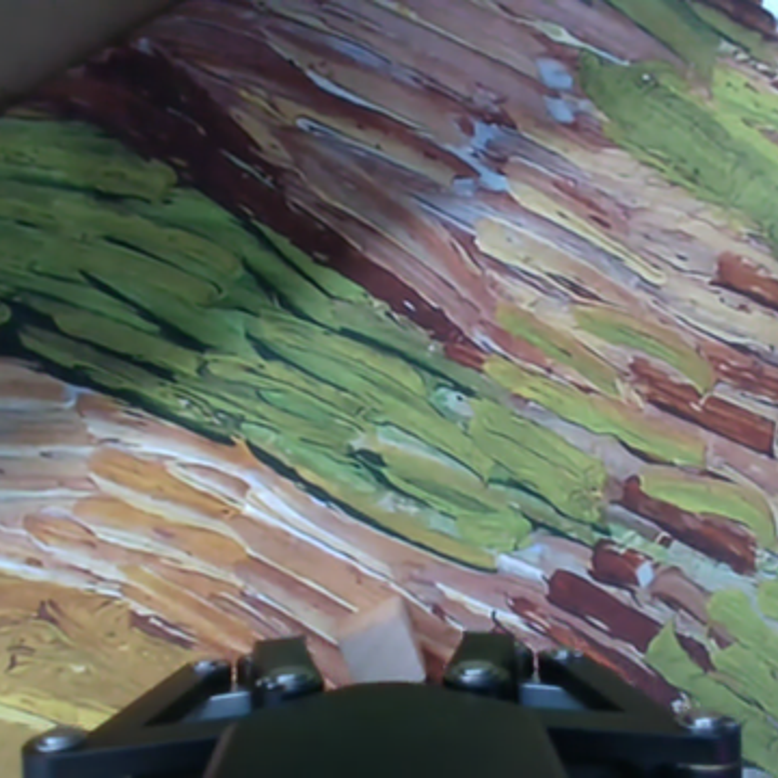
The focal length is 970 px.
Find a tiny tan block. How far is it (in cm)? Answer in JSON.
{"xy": [377, 638], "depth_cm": 27.2}
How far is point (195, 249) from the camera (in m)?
0.281
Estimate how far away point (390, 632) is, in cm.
27.3
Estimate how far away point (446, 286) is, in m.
0.284
